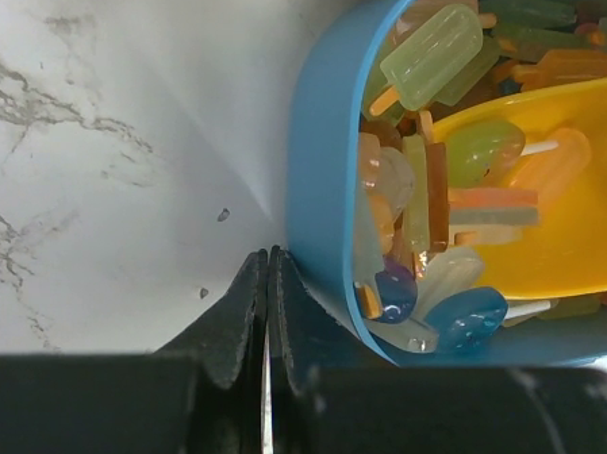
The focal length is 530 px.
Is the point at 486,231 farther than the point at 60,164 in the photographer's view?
Yes

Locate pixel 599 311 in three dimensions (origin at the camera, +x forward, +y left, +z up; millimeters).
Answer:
(179, -97, -27)

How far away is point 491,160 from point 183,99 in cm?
8.3

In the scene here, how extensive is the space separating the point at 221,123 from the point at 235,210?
24 millimetres

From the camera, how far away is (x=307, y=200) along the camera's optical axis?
13.4 cm

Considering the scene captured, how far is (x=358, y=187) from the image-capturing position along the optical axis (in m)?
0.129

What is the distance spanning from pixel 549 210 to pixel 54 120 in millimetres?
137

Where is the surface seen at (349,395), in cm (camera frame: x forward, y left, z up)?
(3.3, -0.3, -1.0)

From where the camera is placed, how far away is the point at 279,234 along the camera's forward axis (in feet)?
0.508

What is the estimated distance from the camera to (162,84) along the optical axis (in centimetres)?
13.2

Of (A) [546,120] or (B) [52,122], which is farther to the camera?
(A) [546,120]

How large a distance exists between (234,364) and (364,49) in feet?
0.237

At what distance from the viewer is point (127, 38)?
127 millimetres

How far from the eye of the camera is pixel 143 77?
0.130 metres

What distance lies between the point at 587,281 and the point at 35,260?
0.490 ft

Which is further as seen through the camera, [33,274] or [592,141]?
[592,141]

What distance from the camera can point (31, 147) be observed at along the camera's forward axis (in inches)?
4.84

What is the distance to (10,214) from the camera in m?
0.124

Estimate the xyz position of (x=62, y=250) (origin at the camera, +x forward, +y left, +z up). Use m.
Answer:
(0.131, 0.061, -0.006)

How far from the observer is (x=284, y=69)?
0.145m

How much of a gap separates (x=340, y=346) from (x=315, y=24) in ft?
0.320
